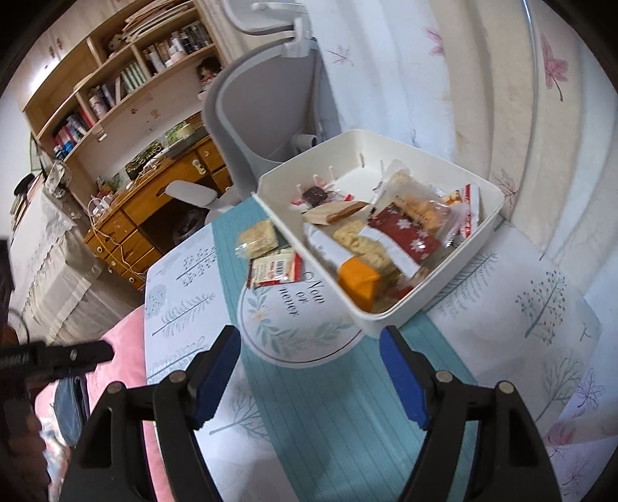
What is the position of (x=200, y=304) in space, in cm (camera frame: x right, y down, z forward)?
(-18.5, 6.5, 36.8)

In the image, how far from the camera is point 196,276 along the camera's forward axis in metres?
0.41

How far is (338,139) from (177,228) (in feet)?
4.62

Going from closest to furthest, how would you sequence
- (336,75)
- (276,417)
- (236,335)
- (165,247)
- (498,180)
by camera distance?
(236,335) → (276,417) → (498,180) → (336,75) → (165,247)

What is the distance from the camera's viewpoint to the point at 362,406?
21.2 centimetres

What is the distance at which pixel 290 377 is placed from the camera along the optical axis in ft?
0.84

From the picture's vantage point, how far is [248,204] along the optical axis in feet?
1.64

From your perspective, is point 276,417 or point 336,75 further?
point 336,75

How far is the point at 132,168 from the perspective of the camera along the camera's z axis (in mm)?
994

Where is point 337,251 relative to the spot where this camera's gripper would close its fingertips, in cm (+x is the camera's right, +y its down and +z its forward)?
(2.7, -5.1, 11.4)

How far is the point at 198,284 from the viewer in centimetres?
39.9

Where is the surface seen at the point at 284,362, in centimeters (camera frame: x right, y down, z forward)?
(-3.1, 11.7, 26.9)

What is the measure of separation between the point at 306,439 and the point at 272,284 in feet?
0.71

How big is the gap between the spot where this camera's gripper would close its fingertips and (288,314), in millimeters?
183

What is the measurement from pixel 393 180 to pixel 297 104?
0.54m

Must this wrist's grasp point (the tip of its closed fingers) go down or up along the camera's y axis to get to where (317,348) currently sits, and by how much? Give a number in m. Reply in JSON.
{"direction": "down", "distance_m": 0.061}

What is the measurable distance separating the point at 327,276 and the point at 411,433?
18.5 cm

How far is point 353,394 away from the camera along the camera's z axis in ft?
0.73

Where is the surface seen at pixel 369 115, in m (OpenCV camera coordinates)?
(0.139, -0.355, 0.465)

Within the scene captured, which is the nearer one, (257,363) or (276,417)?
(276,417)

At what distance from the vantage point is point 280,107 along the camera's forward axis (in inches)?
20.96

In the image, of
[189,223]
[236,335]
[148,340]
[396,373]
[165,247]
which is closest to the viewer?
[396,373]

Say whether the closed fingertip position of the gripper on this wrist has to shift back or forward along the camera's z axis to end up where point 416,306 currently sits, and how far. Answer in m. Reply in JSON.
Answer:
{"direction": "forward", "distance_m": 0.096}

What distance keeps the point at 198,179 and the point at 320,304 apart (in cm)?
101.7

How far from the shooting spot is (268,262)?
1.160ft

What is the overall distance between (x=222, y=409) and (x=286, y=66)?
2.248 ft
